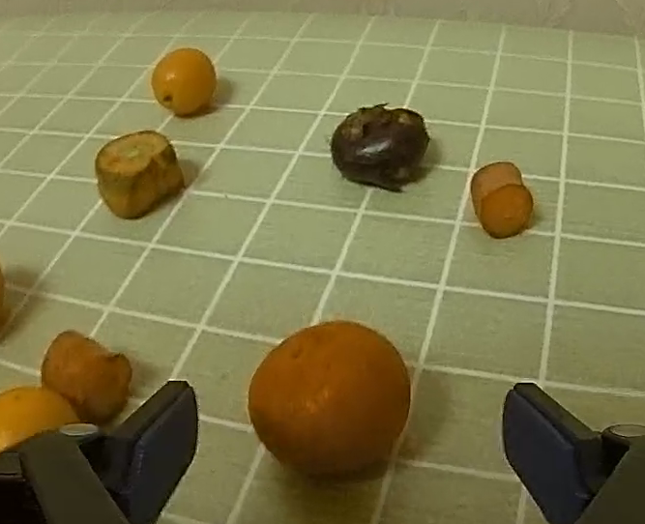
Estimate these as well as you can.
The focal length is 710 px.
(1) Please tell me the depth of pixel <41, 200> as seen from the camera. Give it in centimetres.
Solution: 31.1 cm.
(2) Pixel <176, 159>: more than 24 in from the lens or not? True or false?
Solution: False.
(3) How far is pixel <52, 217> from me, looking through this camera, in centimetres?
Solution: 30.0 cm.
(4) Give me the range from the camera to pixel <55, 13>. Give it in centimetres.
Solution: 50.5 cm.
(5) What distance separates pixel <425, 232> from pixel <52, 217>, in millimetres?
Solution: 159 mm.
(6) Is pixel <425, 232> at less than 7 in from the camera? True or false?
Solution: False.
